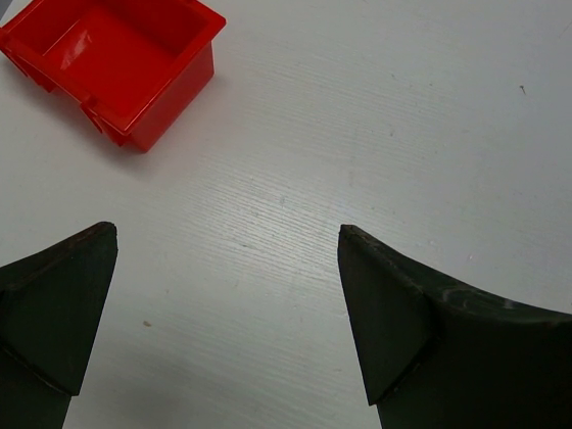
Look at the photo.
Operator check: the red bin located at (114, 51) left or right of TCP? -> left
Depth of the red bin from the viewer? -> roughly 386 mm
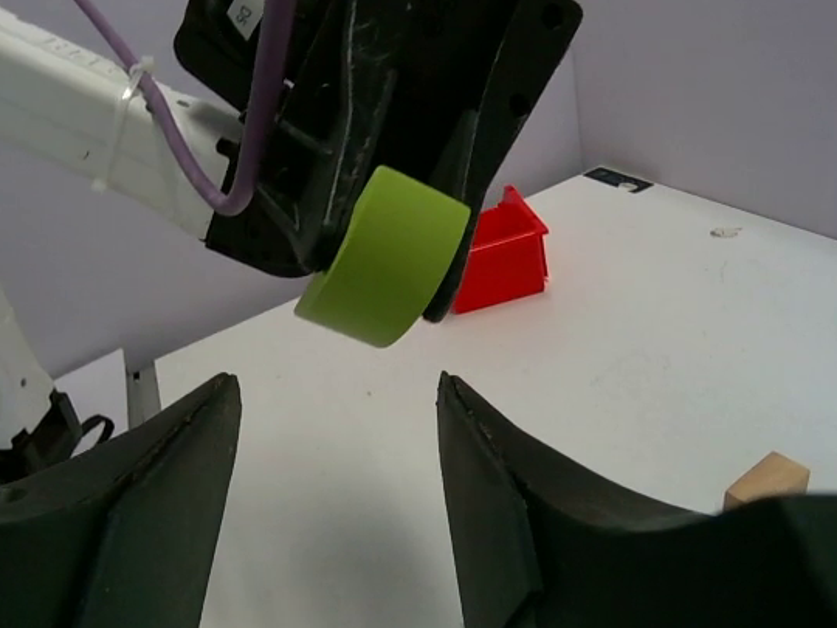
Operator check: the tan block located at (768, 479) left or right of TCP? -> right
Depth of the green block located at (386, 251) from the viewer? -> roughly 137 mm
